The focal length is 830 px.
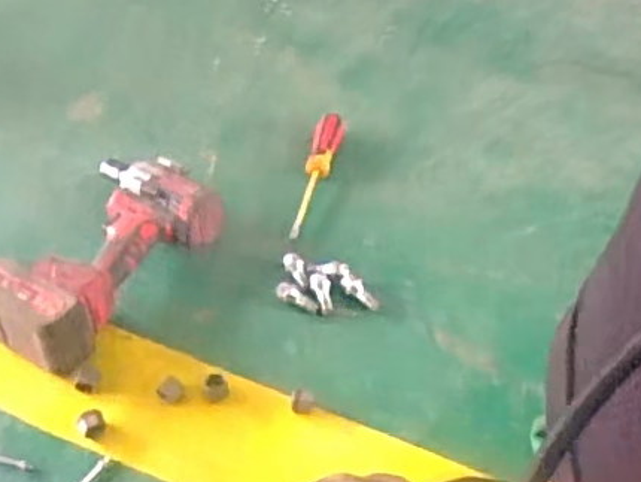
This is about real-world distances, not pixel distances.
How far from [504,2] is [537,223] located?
0.49 m

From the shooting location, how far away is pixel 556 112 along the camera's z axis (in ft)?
3.62

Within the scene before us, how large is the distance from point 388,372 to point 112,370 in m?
0.26

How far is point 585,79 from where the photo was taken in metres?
1.16

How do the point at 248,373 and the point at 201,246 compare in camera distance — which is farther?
the point at 201,246

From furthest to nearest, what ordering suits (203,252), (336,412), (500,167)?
(500,167)
(203,252)
(336,412)

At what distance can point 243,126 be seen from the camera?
1032 mm

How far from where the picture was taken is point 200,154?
3.372 ft

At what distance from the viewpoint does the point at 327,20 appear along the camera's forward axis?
1.14 metres

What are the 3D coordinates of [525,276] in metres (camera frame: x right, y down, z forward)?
(0.220, 0.038, 0.880)

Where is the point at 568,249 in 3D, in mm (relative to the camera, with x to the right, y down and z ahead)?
(270, 10, 890)

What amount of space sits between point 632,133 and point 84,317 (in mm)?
708

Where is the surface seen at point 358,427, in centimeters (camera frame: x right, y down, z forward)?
(3.5, 17.1, 75.5)

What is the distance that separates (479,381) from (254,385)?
213mm

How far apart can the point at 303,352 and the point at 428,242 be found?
211 millimetres

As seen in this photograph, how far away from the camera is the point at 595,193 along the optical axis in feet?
3.21

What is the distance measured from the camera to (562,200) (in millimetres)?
971

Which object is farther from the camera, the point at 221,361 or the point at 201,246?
the point at 201,246

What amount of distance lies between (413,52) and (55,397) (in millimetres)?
661

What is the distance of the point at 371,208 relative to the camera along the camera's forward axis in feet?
3.17

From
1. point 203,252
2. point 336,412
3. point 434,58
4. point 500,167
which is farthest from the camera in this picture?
point 434,58

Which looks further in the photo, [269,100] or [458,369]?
[269,100]

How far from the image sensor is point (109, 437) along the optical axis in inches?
29.53
